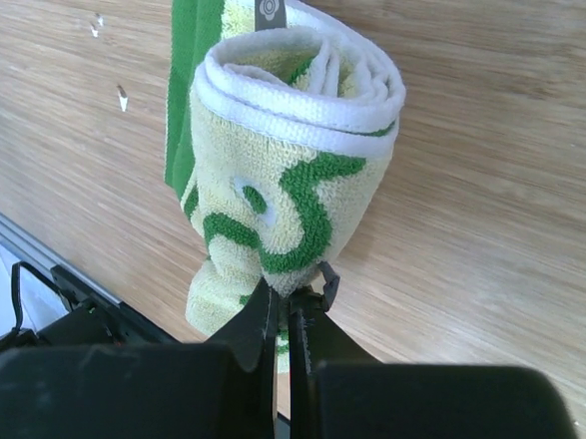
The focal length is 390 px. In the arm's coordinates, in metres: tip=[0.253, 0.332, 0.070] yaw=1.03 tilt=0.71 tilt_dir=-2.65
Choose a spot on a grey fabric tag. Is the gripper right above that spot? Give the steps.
Grey fabric tag: at (266, 22)
Where the gripper would land: (356, 229)
Offset right in the picture ≈ -0.025 m
Offset up in the picture ≈ 0.088 m
Picture right, in the arm's axes = (cos(yaw), sin(yaw)) = (cos(1.03), sin(1.03)) = (0.515, 0.857)
Picture up, in the arm's axes = (-sin(yaw), cos(yaw)) = (-0.857, 0.515)
Move = offset right × picture right + offset up × picture up = -0.025 × (0.515, 0.857) + 0.088 × (-0.857, 0.515) = (-0.088, 0.024) m
New position = tip + move = (0.253, 0.332) + (-0.088, 0.024) = (0.165, 0.356) m
Length of the move = √((-0.088)² + 0.024²) = 0.091 m
Lined up (within 0.02 m)? 0.091 ≥ 0.02, so no
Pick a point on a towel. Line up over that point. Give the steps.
Towel: at (284, 114)
Where the gripper would land: (356, 229)
Offset right in the picture ≈ 0.014 m, ignoring height (the point only appears left of the landing spot because of the viewpoint)
Offset up in the picture ≈ 0.069 m
Picture right, in the arm's axes = (cos(yaw), sin(yaw)) = (cos(1.03), sin(1.03)) = (0.515, 0.857)
Picture up, in the arm's axes = (-sin(yaw), cos(yaw)) = (-0.857, 0.515)
Move = offset right × picture right + offset up × picture up = 0.014 × (0.515, 0.857) + 0.069 × (-0.857, 0.515) = (-0.052, 0.048) m
New position = tip + move = (0.253, 0.332) + (-0.052, 0.048) = (0.201, 0.380) m
Length of the move = √((-0.052)² + 0.048²) = 0.071 m
Lined up already (within 0.02 m)? 0.071 ≥ 0.02, so no
